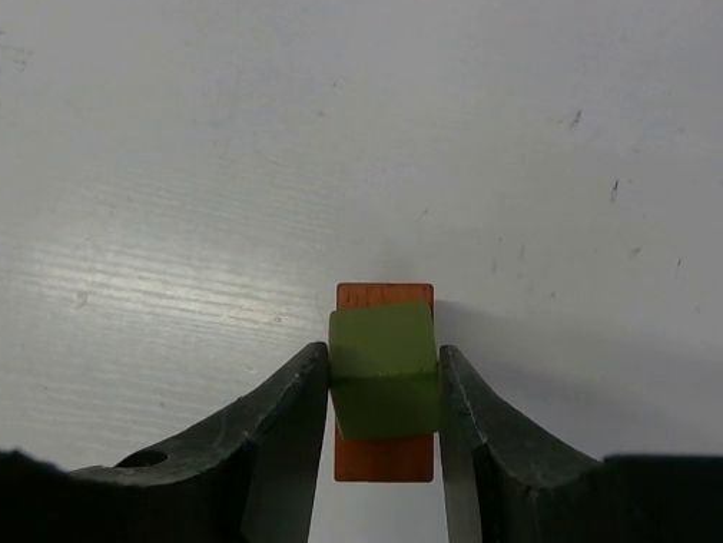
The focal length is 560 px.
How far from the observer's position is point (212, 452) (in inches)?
3.15

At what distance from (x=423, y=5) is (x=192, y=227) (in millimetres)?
146

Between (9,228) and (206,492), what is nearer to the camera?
(206,492)

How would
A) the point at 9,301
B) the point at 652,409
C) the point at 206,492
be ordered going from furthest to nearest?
the point at 9,301 > the point at 652,409 > the point at 206,492

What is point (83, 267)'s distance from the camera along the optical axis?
254 millimetres

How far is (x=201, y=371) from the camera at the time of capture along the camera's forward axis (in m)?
0.245

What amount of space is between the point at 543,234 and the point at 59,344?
0.216 meters

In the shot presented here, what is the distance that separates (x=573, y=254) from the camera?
242mm

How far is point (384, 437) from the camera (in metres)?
0.165

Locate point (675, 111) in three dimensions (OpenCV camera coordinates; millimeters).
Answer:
(144, -74, 248)

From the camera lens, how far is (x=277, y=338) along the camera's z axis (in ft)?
0.805

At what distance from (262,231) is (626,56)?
0.606 ft

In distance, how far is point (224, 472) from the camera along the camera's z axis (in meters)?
0.070

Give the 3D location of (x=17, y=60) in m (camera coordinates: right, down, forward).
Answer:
(-0.156, -0.096, 0.268)

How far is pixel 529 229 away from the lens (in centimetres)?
24.5

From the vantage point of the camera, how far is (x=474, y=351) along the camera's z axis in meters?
0.240

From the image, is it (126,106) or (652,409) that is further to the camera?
(126,106)

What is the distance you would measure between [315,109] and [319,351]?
0.149 meters

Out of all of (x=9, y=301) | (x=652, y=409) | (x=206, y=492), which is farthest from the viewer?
(x=9, y=301)

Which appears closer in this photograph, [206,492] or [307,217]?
[206,492]

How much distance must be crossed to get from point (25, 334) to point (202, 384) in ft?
0.264

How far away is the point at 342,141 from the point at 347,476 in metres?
0.148

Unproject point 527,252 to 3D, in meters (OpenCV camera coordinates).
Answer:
(0.073, -0.008, 0.244)
